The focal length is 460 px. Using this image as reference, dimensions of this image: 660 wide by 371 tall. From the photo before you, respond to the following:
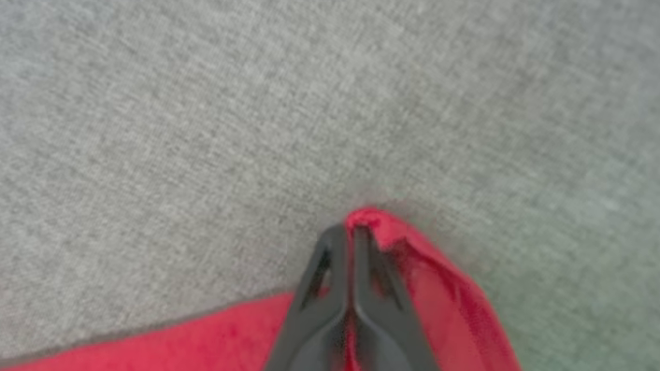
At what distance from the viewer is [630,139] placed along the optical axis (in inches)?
3.45

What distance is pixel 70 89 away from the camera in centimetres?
9.7

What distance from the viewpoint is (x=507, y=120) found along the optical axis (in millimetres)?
89

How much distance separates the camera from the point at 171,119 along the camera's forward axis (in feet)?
0.31

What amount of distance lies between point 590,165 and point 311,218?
0.06m

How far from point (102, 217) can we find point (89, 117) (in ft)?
0.07

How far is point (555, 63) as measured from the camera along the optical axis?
8.8 cm

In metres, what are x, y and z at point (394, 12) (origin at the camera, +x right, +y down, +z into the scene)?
(0.012, -0.033, 0.089)

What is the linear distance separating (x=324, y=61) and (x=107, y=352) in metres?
0.08

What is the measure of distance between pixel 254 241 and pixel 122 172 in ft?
0.10

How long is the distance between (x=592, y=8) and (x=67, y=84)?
4.14 inches

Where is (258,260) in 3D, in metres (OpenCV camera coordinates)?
(-0.015, 0.016, 0.097)

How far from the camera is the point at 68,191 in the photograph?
99mm

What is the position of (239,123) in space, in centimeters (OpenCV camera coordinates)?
(-1.8, -1.2, 9.4)

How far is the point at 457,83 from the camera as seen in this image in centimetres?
9.0

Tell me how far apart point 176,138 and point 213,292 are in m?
0.03

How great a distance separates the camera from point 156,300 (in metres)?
0.10

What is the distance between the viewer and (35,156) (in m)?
0.10
